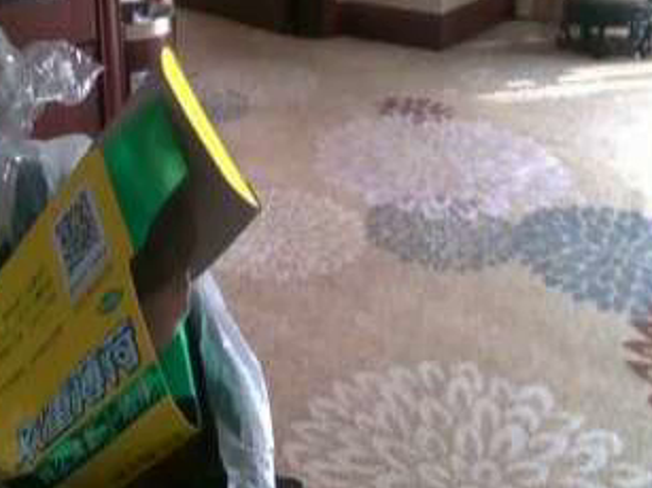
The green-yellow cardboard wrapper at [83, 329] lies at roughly 0.16 m from the camera.
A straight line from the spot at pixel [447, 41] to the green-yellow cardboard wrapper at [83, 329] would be 2.49 m long.
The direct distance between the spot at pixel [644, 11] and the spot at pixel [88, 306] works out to 2.59 m.
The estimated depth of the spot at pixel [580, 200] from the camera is 1.51 m.
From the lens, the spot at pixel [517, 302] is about 1.17 m away.
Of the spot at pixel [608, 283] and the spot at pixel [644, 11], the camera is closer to the spot at pixel [608, 283].
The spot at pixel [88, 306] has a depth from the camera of 0.16 m.
